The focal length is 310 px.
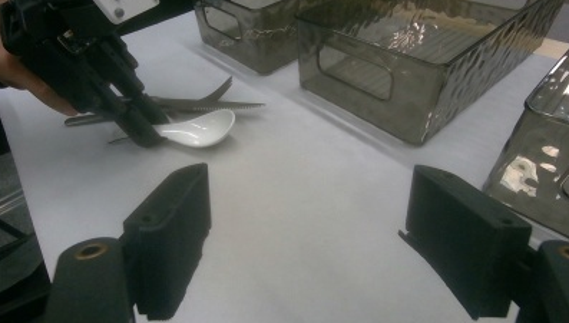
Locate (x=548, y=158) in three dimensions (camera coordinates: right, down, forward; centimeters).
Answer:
(15.0, -0.2, 17.8)

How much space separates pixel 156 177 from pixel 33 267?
143 mm

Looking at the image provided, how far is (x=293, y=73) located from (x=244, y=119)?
0.096 m

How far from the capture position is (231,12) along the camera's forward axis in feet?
1.141

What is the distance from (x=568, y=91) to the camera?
303 millimetres

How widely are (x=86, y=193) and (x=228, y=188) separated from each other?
0.123 metres

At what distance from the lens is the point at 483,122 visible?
282mm

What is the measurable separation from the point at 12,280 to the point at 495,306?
35.8 cm

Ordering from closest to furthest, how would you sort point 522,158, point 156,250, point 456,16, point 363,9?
point 156,250 < point 522,158 < point 363,9 < point 456,16

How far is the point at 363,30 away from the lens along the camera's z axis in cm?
37.4

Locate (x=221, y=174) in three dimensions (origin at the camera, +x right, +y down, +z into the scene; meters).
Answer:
(-0.053, 0.011, 0.262)

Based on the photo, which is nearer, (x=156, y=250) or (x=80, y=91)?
(x=156, y=250)

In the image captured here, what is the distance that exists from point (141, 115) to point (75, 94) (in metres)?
0.055

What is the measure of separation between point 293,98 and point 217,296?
0.700 feet

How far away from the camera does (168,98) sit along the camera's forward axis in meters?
0.337

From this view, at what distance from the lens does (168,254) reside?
0.067 m

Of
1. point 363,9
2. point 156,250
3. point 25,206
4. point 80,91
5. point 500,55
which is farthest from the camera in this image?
point 25,206

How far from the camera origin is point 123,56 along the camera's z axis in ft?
0.912

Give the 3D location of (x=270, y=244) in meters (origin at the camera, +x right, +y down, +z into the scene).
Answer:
(-0.010, 0.057, 0.212)

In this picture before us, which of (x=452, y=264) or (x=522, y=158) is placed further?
(x=522, y=158)

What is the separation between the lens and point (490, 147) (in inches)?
10.27

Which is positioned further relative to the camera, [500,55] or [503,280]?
[500,55]

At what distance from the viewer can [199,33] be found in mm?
469
